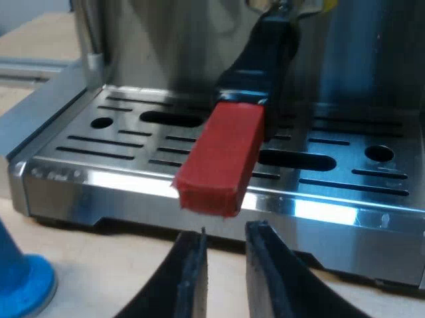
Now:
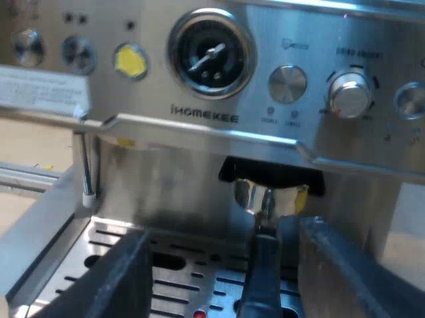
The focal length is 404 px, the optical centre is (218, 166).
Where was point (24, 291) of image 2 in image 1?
[25, 152]
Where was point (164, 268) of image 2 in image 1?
[177, 126]
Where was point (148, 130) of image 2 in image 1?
out of view
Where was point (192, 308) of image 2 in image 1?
hidden
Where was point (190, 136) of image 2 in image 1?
out of view
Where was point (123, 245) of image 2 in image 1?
on the gripper
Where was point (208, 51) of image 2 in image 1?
out of view
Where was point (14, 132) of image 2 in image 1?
[45, 41]
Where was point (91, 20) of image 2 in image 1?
out of view
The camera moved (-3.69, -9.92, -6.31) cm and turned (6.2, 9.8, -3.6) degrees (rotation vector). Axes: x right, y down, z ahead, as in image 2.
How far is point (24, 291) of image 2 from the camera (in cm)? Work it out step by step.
Match in image 1: (25, 152)
Lens distortion: small
Corrected for the turn = (25, 152) rotated by (-6.2, -9.8, 3.6) degrees = (-69, 181)
Disparity in y = 181 - 291 = -110 px
Pixels from centre = 181 - 166 = 15 px
Depth = (focal length × move down - pixels from centre × move ahead) / disparity = (404 × (-9.92) - 15 × (-6.31)) / (-110) = (-4007.68 - (-94.65)) / (-110) = -3913.03 / (-110) = 35.6 cm
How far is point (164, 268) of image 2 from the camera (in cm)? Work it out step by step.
Match in image 1: (177, 126)
Lens distortion: small
Corrected for the turn = (177, 126) rotated by (-6.2, -9.8, 3.6) degrees = (107, 165)
Disparity in y = 165 - 268 = -103 px
Pixels from centre = 165 - 166 = -1 px
Depth = (focal length × move down - pixels from centre × move ahead) / disparity = (404 × (-9.92) - (-1) × (-6.31)) / (-103) = (-4007.68 - 6.31) / (-103) = -4013.99 / (-103) = 39.0 cm
